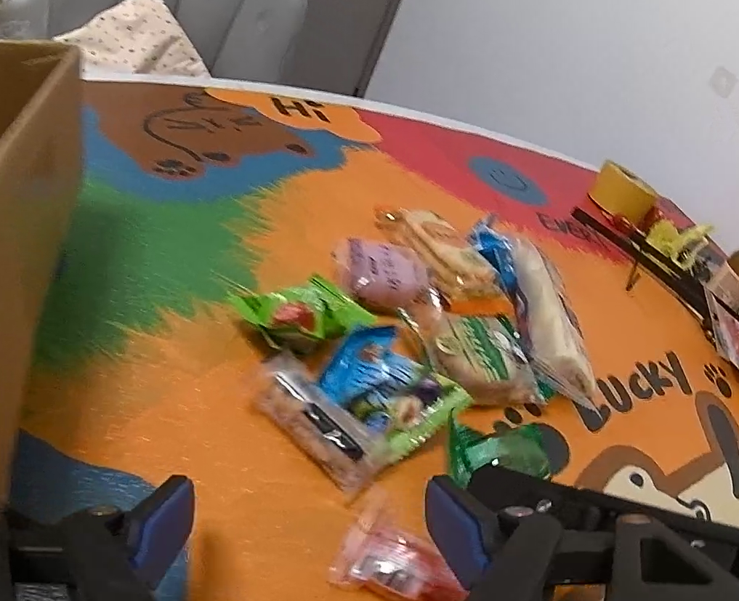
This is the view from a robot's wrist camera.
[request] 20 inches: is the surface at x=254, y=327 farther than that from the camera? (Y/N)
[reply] N
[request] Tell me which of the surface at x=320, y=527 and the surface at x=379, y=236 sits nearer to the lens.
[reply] The surface at x=320, y=527, by the look of it.
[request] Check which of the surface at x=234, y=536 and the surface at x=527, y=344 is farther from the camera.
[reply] The surface at x=527, y=344 is the farther one.
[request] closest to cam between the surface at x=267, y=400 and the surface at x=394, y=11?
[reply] The surface at x=267, y=400 is the nearer one.
